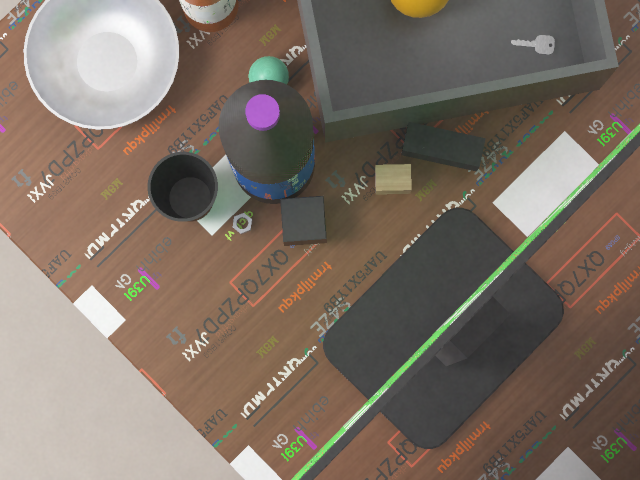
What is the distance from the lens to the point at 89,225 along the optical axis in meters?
1.77

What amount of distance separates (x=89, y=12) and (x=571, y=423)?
67.5 cm

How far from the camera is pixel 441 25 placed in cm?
178.7

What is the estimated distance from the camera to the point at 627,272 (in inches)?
69.37

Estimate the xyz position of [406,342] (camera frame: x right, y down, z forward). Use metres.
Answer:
(0.091, 0.108, 1.746)

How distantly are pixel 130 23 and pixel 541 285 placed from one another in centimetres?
52.1

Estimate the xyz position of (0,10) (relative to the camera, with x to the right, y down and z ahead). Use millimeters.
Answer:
(-513, -369, 2667)

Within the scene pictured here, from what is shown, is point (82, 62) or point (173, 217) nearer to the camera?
point (173, 217)

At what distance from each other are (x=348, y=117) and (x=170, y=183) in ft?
0.72

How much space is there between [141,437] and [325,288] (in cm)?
91.8

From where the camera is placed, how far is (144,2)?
1765mm

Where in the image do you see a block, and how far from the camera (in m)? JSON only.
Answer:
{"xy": [393, 179], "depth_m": 1.744}

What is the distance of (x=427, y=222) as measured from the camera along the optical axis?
5.802 feet

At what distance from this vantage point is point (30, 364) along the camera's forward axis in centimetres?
260.8

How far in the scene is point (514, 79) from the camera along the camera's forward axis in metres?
1.66

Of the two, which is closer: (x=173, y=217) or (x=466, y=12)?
(x=173, y=217)

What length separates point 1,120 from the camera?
5.848ft
